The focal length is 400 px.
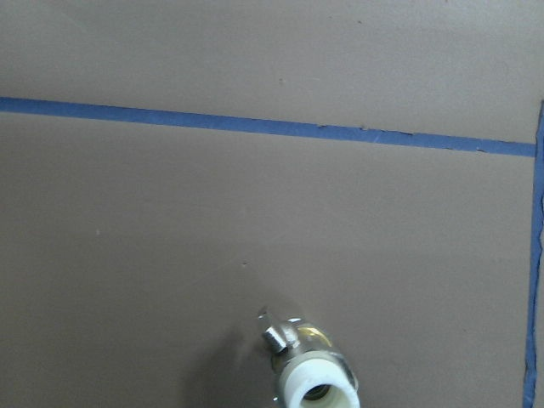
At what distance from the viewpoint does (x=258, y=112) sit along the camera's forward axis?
10.89 inches

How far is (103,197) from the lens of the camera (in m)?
0.27

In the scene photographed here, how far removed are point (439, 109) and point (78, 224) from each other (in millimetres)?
266

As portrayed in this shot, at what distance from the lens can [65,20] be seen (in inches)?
10.57

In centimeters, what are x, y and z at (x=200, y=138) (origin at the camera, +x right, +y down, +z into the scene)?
(-5.0, -4.7, 27.3)

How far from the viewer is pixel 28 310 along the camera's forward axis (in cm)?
26.2

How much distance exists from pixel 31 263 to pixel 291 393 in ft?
0.63

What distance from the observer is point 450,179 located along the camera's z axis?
0.29 metres

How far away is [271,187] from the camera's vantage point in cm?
27.6

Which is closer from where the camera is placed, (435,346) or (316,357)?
(316,357)

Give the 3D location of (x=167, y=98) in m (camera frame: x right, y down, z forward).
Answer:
(-0.072, -0.074, 0.272)

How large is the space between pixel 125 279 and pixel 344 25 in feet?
0.77

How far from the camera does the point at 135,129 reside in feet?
0.89

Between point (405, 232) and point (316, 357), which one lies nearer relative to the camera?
point (316, 357)

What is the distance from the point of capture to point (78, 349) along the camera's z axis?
0.26 meters

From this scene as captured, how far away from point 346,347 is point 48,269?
0.21 meters

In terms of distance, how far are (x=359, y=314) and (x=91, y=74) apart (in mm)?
248

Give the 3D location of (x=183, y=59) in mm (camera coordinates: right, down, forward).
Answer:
(-62, -102, 274)

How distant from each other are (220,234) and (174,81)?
0.362ft

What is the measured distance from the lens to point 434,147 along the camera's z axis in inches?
11.24

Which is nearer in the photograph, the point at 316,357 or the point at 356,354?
the point at 316,357
